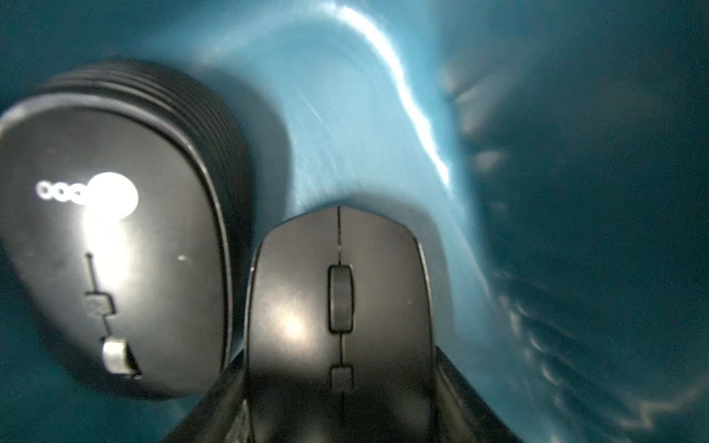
> Checking: how far is the surface at 430,312 from the surface at 447,339? Measure in m. Tell me briefly.
Roughly 0.030 m.
> Is the surface at 430,312 more than 0.052 m from where the picture was taken? Answer yes or no.
Yes
> Which is nearer in depth, the surface at 166,144 or the surface at 447,339? Answer in a sentence.
That would be the surface at 166,144.
> The surface at 438,380: less than 0.053 m from camera? Answer yes or no.
No
> How far back from the lens is the surface at 263,292? Measure in m. Answer in a sentence.
I'd estimate 0.079 m.
> What's the z-distance of the surface at 108,265 from the camera? Measure in m. Answer in a sentence.
It's 0.074 m away.
> Is the gap between the camera and the surface at 264,172 smaller than 0.12 m? Answer yes or no.
Yes
